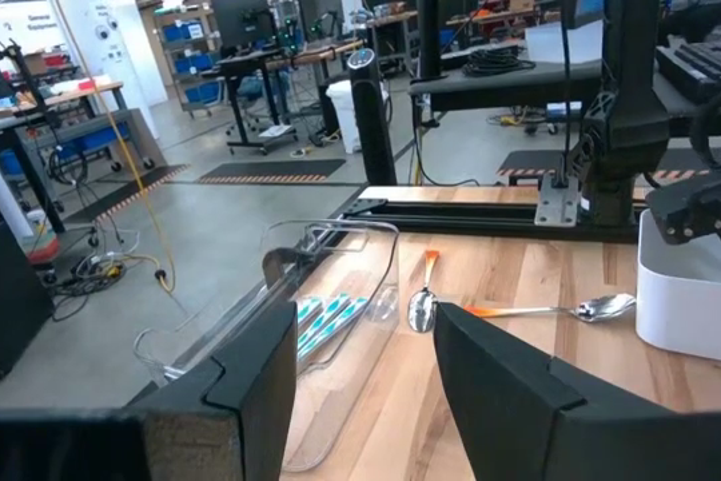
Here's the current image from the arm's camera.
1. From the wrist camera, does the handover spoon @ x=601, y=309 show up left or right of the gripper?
Right
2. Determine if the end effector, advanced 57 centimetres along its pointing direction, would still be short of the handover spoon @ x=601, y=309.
No
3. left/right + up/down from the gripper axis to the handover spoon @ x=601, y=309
Right: 26.3 centimetres, down: 15.3 centimetres
